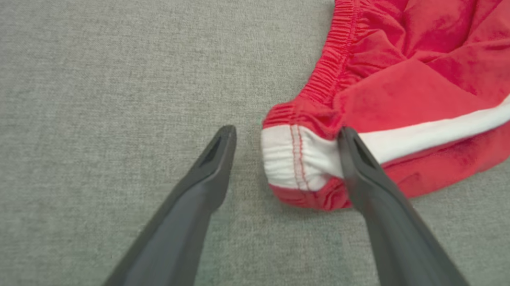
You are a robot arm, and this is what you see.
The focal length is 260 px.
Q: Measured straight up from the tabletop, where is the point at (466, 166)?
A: It's 1.6 centimetres up.
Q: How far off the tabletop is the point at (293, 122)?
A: Its height is 3.6 centimetres.
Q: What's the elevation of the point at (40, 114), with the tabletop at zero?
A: Its height is 0.0 centimetres.
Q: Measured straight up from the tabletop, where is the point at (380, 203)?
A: It's 5.2 centimetres up.
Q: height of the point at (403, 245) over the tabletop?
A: It's 5.7 centimetres up.
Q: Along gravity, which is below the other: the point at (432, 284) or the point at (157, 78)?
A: It's the point at (157, 78).
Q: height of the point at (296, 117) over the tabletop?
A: Its height is 3.7 centimetres.
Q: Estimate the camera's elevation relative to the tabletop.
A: It's 11.6 centimetres up.
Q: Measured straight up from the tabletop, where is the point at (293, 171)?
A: Its height is 2.9 centimetres.
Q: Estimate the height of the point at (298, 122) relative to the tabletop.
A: It's 3.7 centimetres up.
